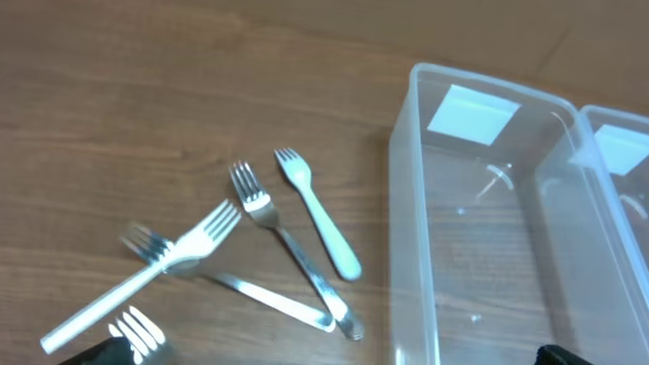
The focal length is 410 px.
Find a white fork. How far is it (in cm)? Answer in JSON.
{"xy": [198, 242], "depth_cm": 34.9}
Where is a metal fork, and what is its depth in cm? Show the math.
Location: (254, 197)
Endpoints: (232, 167), (356, 339)
Size in pixels = sqrt((356 - 232)^2 + (339 - 167)^2) = 212 px
Real size: about 20.0 cm
Distance from the camera = focal length * real size / size in pixels = 410 * 20.0 / 212 = 38.7 cm
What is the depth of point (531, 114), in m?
0.436
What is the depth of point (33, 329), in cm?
28.7
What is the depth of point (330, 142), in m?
0.455
